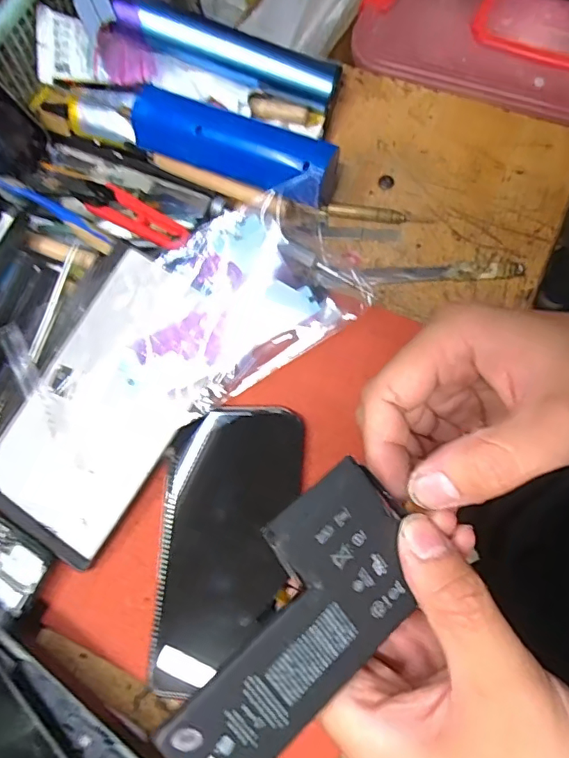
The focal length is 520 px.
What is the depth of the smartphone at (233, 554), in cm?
28.7
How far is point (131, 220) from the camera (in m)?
0.337
